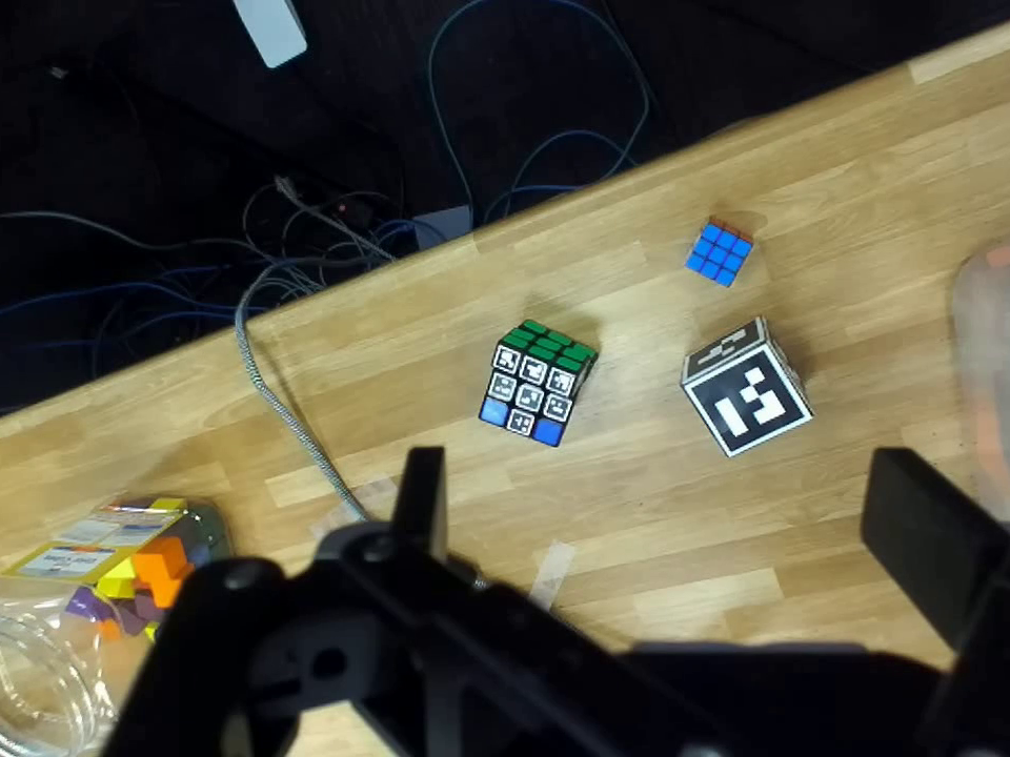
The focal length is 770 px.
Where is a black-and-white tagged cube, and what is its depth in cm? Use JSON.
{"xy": [742, 385], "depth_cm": 45.9}
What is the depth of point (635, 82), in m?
1.159
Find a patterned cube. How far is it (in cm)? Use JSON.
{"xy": [541, 361], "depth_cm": 48.0}
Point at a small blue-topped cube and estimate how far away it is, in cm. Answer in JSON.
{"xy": [723, 245], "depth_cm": 46.0}
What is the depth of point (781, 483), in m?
0.530
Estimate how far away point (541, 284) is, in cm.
52.6
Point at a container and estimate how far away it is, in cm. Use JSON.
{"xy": [59, 621], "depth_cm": 54.0}
